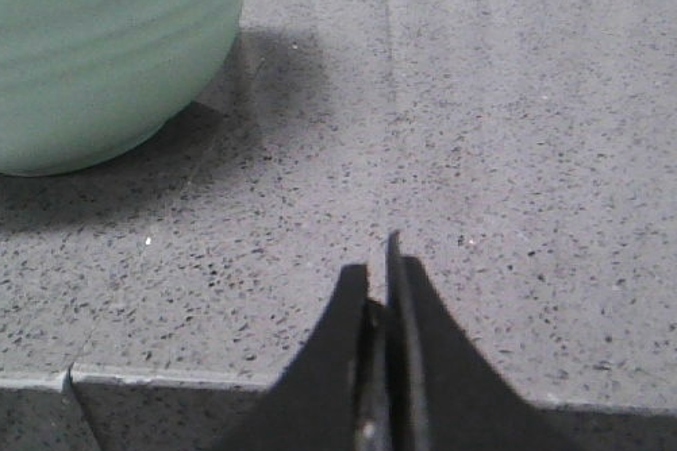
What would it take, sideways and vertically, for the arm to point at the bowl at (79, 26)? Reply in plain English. That's 0.096 meters to the left and 0.027 meters up.
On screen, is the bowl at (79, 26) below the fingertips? No.
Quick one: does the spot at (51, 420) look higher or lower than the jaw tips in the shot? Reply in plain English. The spot at (51, 420) is lower in the shot.
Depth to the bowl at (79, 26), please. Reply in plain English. It's roughly 0.212 meters from the lens.
